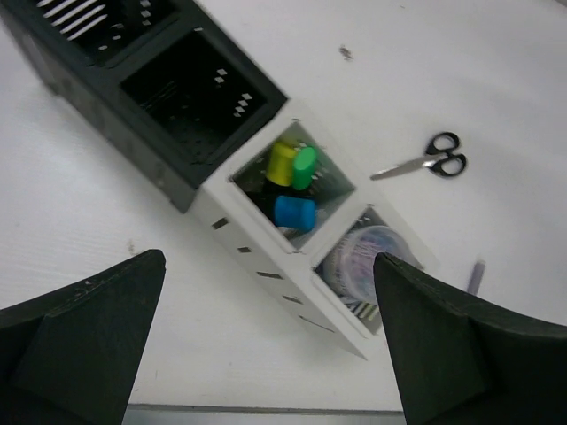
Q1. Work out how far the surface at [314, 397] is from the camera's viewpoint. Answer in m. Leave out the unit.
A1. 0.379

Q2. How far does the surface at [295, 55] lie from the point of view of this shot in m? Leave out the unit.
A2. 0.422

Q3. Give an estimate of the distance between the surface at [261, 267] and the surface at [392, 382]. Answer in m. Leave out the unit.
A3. 0.244

